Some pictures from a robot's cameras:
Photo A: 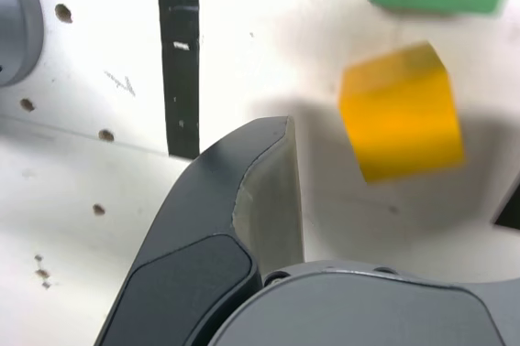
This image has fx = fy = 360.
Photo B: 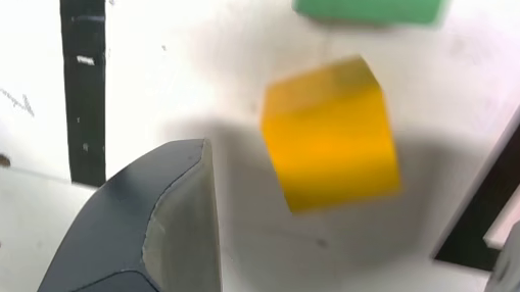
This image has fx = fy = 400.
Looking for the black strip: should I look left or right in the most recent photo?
left
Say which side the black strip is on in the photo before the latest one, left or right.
left
